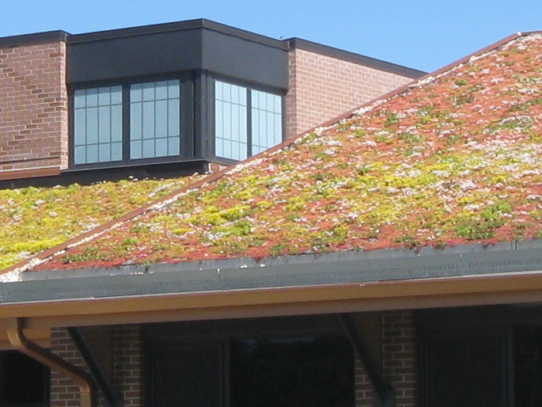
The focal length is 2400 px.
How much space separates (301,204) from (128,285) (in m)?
1.70

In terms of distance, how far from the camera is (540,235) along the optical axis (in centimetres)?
1507

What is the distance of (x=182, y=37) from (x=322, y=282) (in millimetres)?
9965

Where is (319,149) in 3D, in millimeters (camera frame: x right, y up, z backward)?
(395, 447, -19820)

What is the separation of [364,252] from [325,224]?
107 cm

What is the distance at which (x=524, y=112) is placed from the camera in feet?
63.9

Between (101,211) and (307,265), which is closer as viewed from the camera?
(307,265)

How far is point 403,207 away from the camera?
1697cm

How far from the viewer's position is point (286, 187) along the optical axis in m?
18.6

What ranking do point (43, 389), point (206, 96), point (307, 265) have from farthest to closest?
point (206, 96) > point (43, 389) > point (307, 265)

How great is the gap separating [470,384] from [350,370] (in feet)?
3.61

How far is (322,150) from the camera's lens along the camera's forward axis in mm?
19743

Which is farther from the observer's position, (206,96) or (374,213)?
(206,96)

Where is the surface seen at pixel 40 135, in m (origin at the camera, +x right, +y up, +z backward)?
(-2.50, 0.74, -25.99)

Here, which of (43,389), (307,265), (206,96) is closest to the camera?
(307,265)

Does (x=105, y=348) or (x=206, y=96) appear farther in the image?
(x=206, y=96)

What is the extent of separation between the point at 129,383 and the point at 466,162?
314 centimetres

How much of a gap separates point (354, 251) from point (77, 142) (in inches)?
413

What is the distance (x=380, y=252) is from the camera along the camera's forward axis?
51.6 feet

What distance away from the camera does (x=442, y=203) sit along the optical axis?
1676 centimetres

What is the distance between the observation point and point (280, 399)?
18288 mm

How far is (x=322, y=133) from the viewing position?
20.5 meters

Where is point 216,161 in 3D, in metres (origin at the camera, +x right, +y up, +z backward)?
(-0.58, 0.44, -25.34)
